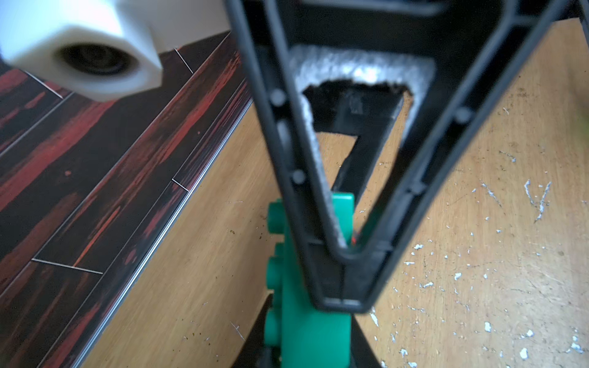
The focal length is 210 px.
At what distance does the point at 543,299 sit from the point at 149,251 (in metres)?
0.644

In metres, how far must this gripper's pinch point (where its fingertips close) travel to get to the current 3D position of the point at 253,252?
0.285

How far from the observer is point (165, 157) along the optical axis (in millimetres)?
490

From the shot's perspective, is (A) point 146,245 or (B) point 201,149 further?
(B) point 201,149

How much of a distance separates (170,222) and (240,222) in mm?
204

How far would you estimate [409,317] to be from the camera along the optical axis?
0.243m

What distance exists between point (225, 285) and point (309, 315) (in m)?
0.340

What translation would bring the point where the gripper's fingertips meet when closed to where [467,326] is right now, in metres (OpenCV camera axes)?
(0.179, 0.091, 0.128)

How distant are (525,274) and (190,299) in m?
0.472

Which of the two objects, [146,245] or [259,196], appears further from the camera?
[146,245]

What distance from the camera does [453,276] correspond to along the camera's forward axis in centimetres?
24.9

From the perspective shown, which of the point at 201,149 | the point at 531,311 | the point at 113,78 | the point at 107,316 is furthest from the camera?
the point at 201,149

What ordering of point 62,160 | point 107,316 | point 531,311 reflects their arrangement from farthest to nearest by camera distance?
1. point 107,316
2. point 62,160
3. point 531,311

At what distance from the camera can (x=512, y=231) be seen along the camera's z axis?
0.250 m

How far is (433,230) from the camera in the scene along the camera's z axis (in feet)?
0.924

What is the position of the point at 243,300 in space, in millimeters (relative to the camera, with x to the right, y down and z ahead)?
(-92, 169, 324)

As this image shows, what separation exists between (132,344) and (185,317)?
113mm

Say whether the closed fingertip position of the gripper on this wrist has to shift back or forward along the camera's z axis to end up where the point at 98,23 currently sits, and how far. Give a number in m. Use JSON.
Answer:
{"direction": "back", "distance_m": 0.041}

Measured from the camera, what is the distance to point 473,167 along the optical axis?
305 millimetres

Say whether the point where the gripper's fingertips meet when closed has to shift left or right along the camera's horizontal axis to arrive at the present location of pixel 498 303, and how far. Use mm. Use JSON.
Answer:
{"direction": "right", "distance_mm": 213}

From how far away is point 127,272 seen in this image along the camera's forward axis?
452 mm

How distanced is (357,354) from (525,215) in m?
0.323

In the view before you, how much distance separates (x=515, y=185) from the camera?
0.274 m

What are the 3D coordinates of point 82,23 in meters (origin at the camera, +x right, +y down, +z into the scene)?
(-0.056, -0.039, 0.053)

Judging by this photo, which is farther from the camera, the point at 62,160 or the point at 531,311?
the point at 62,160

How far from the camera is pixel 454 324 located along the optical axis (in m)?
0.227

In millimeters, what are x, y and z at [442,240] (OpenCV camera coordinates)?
(185, 66, 272)
